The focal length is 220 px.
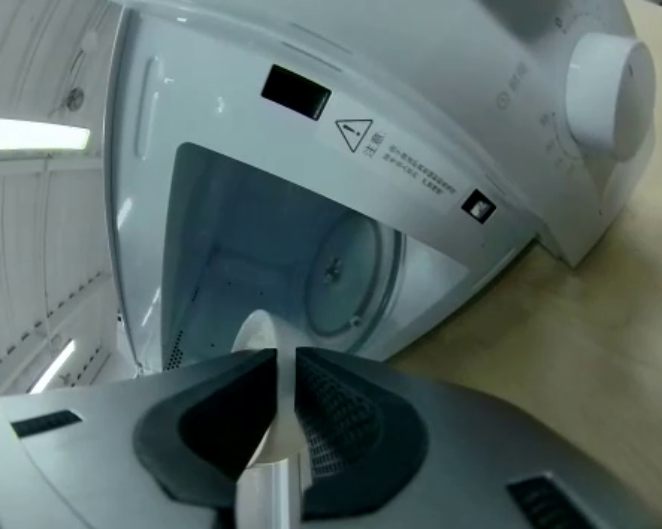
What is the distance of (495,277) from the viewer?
6.50 inches

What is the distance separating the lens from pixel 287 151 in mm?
78

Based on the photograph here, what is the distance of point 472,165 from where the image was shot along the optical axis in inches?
3.55

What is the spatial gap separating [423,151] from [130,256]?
15.7 centimetres

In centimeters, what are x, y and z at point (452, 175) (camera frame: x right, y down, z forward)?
(5.5, -3.8, 9.3)

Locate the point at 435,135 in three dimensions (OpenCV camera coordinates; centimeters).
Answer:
(4.3, -4.9, 7.9)

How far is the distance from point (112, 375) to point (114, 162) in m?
5.32

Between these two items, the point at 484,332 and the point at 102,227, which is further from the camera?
the point at 102,227

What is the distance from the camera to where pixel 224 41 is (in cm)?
4.5

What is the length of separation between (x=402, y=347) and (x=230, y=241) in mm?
345

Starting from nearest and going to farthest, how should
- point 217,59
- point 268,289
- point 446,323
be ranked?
point 217,59
point 446,323
point 268,289

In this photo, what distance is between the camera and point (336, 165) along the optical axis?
0.277 feet

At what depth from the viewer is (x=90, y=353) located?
8.135 feet

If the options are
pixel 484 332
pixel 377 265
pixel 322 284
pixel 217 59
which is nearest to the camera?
pixel 217 59

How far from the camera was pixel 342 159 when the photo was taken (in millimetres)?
83

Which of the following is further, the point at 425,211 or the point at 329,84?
the point at 425,211

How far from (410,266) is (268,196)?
0.26 meters

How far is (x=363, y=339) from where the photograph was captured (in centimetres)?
21.8

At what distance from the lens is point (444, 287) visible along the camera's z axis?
0.16 m

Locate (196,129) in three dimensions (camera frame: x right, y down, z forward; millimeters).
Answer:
(-48, -49, 64)

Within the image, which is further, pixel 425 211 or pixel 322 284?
pixel 322 284

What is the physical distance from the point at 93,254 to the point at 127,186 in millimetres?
3856

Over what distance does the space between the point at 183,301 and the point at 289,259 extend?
0.694 feet
